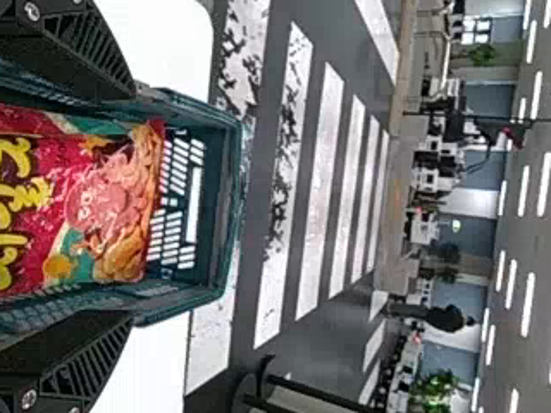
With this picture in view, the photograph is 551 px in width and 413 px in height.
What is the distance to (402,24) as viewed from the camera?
19.779ft

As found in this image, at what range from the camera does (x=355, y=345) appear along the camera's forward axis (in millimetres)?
5740

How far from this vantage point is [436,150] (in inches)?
339.88

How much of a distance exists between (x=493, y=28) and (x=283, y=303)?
14.40 meters

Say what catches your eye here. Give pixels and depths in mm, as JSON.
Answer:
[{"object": "snack bag", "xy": [71, 198], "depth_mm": 297}, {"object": "basket", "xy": [228, 207], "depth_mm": 414}]

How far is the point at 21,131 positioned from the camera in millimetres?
264

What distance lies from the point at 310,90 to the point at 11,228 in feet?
9.47

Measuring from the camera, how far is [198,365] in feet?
6.58

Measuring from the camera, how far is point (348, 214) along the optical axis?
4404mm

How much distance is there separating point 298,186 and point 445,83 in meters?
6.54

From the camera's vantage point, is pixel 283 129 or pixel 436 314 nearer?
pixel 283 129

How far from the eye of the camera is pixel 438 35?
21.002ft

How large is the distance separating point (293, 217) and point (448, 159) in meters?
7.44

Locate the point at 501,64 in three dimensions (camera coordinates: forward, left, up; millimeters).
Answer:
(12822, -7840, 4930)

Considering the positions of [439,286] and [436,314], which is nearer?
[436,314]

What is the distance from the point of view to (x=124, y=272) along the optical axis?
1.204 feet

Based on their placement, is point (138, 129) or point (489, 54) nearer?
point (138, 129)

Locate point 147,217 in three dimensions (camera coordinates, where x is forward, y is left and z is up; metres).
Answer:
(0.369, 0.127, -0.011)
